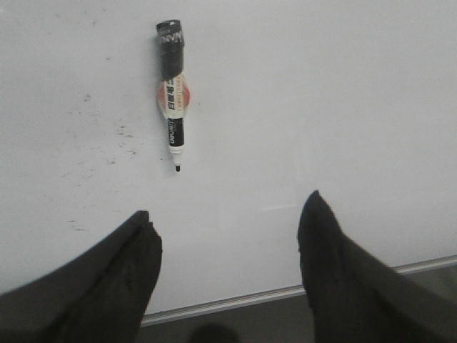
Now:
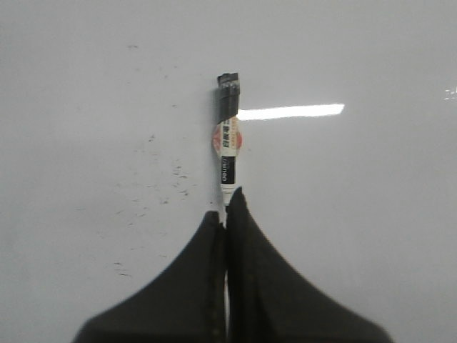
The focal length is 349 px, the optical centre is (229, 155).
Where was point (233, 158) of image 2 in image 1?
[181, 119]
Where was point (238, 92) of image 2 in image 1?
[182, 45]
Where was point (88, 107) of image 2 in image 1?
[3, 65]
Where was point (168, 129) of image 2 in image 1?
[104, 86]
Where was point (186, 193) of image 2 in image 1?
[133, 152]
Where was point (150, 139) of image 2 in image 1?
[85, 98]
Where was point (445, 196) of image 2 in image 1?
[393, 139]
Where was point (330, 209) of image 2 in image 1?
[282, 158]
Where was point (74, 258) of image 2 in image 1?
[25, 220]
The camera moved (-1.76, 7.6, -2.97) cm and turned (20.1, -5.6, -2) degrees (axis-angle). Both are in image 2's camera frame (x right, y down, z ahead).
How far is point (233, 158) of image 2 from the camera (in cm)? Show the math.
Same point in image 1: (181, 119)
Lens distortion: small
With the camera's turn undone = (181, 119) rotated by (-20.1, 5.6, 2) degrees = (214, 242)
Disparity in y = 242 − 158 = 84 px
Pixels from centre = 242 − 155 = 87 px
Depth = (focal length × move down − pixels from centre × move ahead) / disparity = (349 × 7.6 − 87 × (-2.97)) / 84 = (2652.4 − (-258.39)) / 84 = 2910.79 / 84 = 34.7 cm
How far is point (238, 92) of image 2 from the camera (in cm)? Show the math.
Same point in image 1: (182, 45)
Lens distortion: small
With the camera's turn undone = (182, 45) rotated by (-20.1, 5.6, 2) degrees = (220, 170)
Disparity in y = 170 − 92 = 78 px
Pixels from centre = 170 − 155 = 15 px
Depth = (focal length × move down − pixels from centre × move ahead) / disparity = (349 × 7.6 − 15 × (-2.97)) / 78 = (2652.4 − (-44.55)) / 78 = 2696.95 / 78 = 34.6 cm
